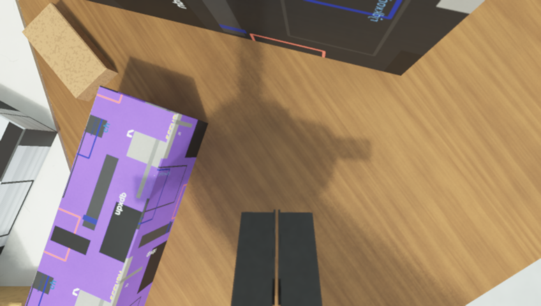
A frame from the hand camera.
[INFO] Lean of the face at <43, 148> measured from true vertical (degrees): 0
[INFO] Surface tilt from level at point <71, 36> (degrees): 0
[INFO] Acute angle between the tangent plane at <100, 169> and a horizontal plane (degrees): 0
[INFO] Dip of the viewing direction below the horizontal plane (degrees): 83
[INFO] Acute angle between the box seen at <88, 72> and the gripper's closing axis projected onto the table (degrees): 49
